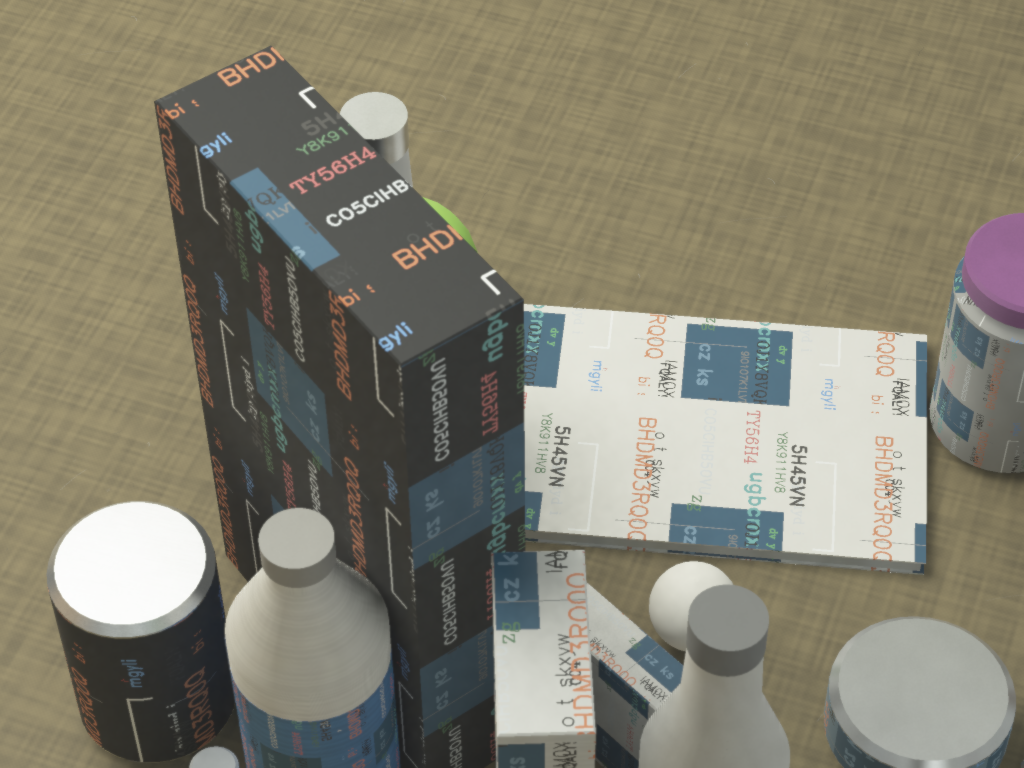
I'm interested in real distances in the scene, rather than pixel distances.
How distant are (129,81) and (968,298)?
52.9cm

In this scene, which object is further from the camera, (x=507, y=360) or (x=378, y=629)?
(x=378, y=629)

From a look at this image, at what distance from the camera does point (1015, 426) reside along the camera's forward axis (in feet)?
4.03

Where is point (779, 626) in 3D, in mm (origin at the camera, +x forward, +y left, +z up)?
(1205, -129, -117)

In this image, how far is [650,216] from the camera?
138.3 centimetres

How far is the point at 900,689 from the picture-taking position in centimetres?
114.0

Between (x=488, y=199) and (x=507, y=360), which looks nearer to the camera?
(x=507, y=360)

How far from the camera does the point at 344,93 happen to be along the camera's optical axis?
1.45 metres

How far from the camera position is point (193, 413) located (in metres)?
1.29

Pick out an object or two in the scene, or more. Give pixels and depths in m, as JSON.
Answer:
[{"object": "can", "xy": [143, 630], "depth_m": 1.076}]

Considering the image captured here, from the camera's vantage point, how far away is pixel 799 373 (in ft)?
4.25

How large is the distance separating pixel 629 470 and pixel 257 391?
255 mm

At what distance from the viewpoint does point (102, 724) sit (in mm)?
1139

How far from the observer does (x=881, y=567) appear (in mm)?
1226

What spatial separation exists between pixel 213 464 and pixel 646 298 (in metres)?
0.28

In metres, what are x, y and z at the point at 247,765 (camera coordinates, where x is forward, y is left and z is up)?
(1.099, 0.116, -0.167)

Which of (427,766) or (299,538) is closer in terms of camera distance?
(299,538)

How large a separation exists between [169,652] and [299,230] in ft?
0.77
